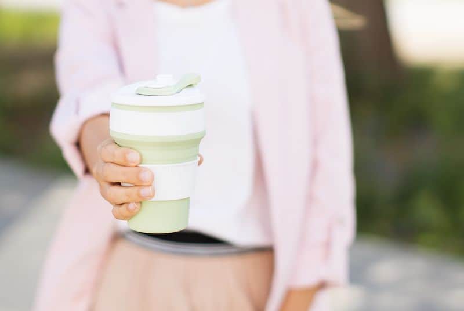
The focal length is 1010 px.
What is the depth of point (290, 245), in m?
1.221
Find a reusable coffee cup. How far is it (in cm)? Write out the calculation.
Pixel: (162, 144)
Edges: (158, 75), (166, 231)
Size in pixels = √((166 − 158)² + (231 − 75)²) = 156 px
Physical size ≈ 14.7 cm
Depth = focal length × physical size ÷ size in pixels = 1010 × 14.7 ÷ 156 = 95.2 cm
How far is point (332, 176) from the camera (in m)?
1.245
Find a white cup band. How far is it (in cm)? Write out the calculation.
Pixel: (157, 122)
Edges: (109, 121), (203, 122)
Size in pixels = √((203 − 109)² + (122 − 121)²) = 94 px
Physical size ≈ 8.7 cm
Depth = focal length × physical size ÷ size in pixels = 1010 × 8.7 ÷ 94 = 93.5 cm
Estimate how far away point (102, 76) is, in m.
1.155
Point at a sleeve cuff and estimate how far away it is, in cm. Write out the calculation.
Pixel: (76, 119)
Edges: (63, 156), (114, 79)
Size in pixels = √((114 − 63)² + (156 − 79)²) = 92 px
Physical size ≈ 10.3 cm
Depth = focal length × physical size ÷ size in pixels = 1010 × 10.3 ÷ 92 = 113.1 cm
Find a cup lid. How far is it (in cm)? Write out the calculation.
Pixel: (161, 92)
Edges: (111, 96), (198, 89)
Size in pixels = √((198 − 111)² + (96 − 89)²) = 87 px
Physical size ≈ 8.2 cm
Depth = focal length × physical size ÷ size in pixels = 1010 × 8.2 ÷ 87 = 95.2 cm
